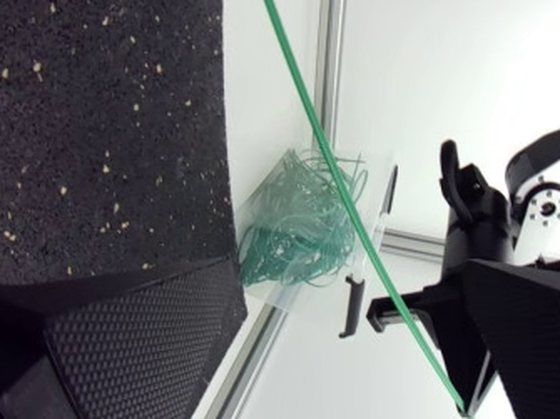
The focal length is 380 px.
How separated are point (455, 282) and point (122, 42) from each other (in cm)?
27.3

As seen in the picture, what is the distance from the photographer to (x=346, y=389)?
0.594 metres

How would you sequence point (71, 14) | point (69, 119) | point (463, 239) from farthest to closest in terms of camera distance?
point (463, 239) → point (69, 119) → point (71, 14)

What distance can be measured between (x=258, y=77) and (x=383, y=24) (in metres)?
0.314

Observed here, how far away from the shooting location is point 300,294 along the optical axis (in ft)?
1.657

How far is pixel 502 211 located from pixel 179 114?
0.922 ft

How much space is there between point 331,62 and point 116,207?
1.716 ft

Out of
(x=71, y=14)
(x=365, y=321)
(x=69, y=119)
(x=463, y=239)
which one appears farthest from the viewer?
(x=365, y=321)

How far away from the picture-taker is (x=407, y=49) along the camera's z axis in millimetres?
625

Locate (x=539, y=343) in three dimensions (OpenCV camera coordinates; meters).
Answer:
(0.050, 0.029, 0.060)

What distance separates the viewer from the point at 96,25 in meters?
0.195

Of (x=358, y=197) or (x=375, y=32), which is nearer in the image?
(x=358, y=197)

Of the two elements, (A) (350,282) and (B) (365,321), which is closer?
(A) (350,282)

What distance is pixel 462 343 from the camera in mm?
196

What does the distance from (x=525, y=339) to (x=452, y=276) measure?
0.178 meters

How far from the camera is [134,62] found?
239mm

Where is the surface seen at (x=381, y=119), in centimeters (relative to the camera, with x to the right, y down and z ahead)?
(20.1, -17.9, 72.1)

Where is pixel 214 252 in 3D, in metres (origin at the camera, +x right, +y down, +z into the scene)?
(-0.076, 0.050, 0.432)

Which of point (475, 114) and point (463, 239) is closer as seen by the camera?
point (463, 239)

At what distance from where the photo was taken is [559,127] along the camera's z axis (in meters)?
0.578

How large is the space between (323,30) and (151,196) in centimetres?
48.3

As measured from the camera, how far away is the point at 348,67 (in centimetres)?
68.7

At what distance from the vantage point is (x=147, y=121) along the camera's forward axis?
0.273 m
